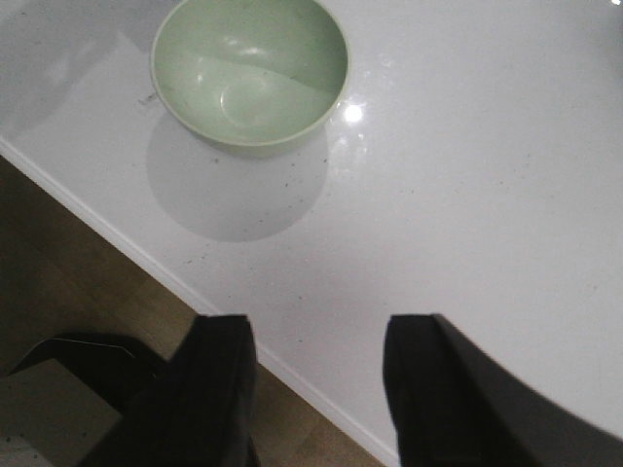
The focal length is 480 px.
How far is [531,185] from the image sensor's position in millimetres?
372

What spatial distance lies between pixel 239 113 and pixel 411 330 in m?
0.300

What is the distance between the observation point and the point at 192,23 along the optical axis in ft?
1.127

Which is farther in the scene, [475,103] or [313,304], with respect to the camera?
[475,103]

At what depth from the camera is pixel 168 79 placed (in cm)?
33.3

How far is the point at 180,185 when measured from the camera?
1.159ft

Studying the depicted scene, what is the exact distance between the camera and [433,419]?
0.080 metres

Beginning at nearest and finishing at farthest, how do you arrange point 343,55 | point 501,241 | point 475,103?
point 343,55 → point 501,241 → point 475,103

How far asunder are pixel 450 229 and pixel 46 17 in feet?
1.195

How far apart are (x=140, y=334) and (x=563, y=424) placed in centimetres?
104.2

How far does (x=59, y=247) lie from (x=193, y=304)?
87.3cm

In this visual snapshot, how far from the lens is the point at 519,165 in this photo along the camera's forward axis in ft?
1.238

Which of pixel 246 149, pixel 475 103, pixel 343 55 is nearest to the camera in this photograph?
pixel 246 149

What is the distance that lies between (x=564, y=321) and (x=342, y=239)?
0.165 metres

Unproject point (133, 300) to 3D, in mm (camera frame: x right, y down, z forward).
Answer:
(-377, 168, 1040)

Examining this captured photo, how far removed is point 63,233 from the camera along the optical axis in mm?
1068

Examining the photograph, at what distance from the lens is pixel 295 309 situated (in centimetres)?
32.9

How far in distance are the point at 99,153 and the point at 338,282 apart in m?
0.200

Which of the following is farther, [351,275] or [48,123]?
[48,123]

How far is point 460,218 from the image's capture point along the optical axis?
359mm

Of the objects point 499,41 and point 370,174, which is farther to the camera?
point 499,41

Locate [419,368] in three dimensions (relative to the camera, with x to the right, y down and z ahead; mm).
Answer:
(21, 28, 92)

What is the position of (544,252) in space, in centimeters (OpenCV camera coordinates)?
(17.4, 2.2, 35.5)
